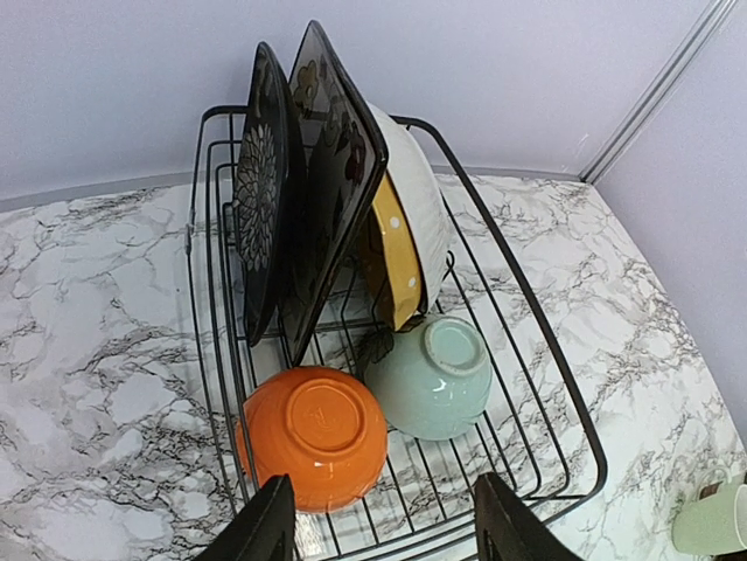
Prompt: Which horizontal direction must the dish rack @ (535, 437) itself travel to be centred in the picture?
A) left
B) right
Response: A) left

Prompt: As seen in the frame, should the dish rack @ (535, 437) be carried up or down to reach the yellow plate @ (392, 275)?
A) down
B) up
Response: B) up

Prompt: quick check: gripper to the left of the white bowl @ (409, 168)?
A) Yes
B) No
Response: A) Yes

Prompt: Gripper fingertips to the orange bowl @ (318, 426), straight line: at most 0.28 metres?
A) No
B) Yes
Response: B) Yes

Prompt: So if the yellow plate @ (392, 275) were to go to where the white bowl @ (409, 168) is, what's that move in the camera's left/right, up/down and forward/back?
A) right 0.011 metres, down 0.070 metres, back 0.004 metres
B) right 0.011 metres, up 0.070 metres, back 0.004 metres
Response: B) right 0.011 metres, up 0.070 metres, back 0.004 metres

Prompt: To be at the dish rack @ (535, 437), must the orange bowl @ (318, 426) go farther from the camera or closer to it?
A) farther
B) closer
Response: A) farther

